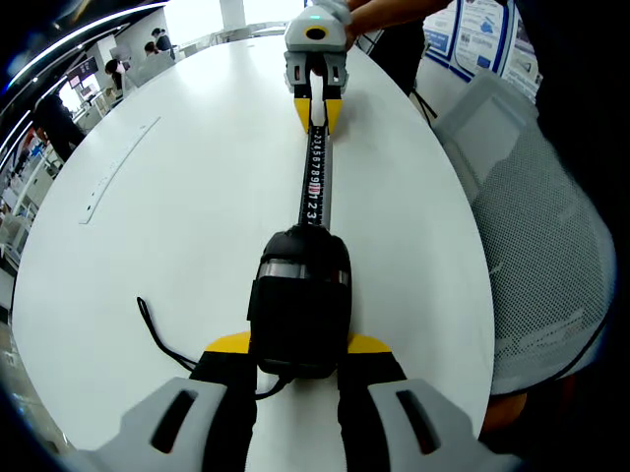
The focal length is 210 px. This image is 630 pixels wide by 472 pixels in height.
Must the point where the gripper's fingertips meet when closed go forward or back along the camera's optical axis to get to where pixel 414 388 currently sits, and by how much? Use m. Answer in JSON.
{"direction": "back", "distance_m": 0.062}

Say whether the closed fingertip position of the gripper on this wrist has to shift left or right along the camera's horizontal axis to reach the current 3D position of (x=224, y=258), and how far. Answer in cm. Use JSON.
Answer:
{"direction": "left", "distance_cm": 7.7}

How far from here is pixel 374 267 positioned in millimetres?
175

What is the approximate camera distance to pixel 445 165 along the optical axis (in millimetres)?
248

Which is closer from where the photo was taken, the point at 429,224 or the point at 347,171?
the point at 429,224

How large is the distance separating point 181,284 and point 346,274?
152 millimetres

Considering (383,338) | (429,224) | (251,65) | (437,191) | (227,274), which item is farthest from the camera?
(251,65)

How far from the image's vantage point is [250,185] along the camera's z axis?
21.7 centimetres

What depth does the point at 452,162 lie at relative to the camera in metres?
0.286

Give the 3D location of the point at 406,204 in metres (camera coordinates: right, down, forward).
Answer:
(0.109, -0.039, 0.209)

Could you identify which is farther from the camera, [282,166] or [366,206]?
[282,166]

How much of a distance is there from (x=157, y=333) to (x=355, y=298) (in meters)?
0.181

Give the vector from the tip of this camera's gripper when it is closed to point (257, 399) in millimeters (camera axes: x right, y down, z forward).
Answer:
(-40, 61, 3)

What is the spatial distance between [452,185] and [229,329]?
311mm

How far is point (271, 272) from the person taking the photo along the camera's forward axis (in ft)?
0.288

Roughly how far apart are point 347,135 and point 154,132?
380 millimetres

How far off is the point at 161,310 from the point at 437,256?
0.272 metres

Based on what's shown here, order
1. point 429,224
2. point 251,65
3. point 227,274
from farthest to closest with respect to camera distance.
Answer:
point 251,65 > point 429,224 > point 227,274

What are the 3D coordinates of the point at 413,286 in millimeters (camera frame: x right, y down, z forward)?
(97, 43, 167)

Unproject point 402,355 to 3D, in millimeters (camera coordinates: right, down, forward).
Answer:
(78, 95, 139)

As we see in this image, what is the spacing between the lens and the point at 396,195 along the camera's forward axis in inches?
8.44

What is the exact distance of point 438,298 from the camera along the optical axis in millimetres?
161

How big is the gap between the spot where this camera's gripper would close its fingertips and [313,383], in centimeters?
5.2

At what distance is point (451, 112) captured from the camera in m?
0.258

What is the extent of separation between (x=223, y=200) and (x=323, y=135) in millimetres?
147

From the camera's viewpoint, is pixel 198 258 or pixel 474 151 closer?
pixel 198 258

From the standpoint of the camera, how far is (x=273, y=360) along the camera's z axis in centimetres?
8.6
